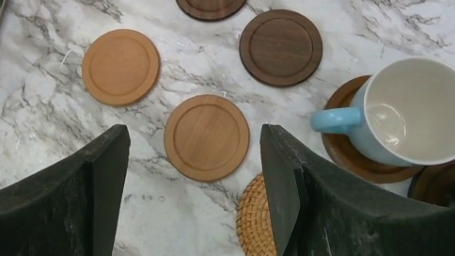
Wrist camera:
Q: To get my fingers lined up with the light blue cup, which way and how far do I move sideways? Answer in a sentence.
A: The side-to-side move that centers the gripper on the light blue cup is 199 mm to the right.
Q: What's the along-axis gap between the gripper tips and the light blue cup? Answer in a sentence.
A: Looking down the gripper's axis, the fingertips are behind the light blue cup by 114 mm.
